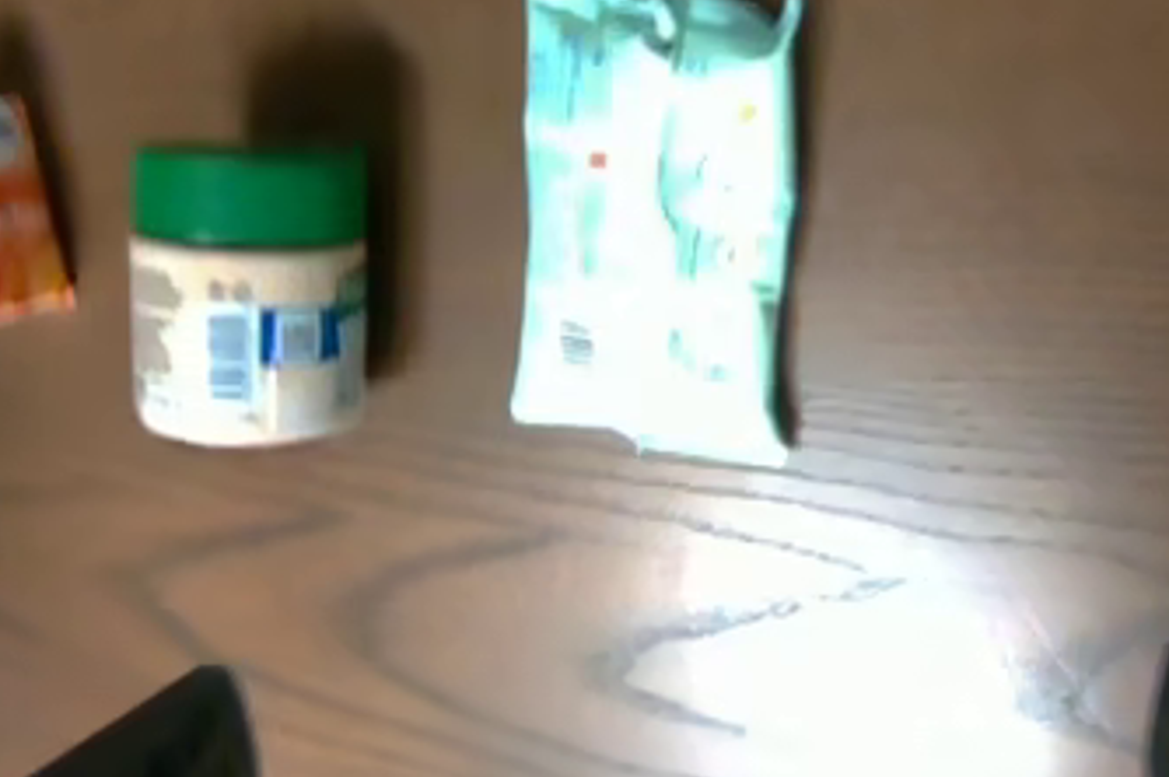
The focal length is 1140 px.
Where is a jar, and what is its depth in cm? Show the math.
Pixel: (253, 295)
Endpoints: (248, 148), (248, 442)
Span in the image = 442 − 148 = 294 px
Actual span ≈ 8.2 cm
Depth = focal length × actual span / span in the image = 1140 × 8.2 / 294 = 31.8 cm
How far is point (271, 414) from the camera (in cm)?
32.0
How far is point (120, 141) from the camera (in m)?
0.39
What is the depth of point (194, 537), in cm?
41.5
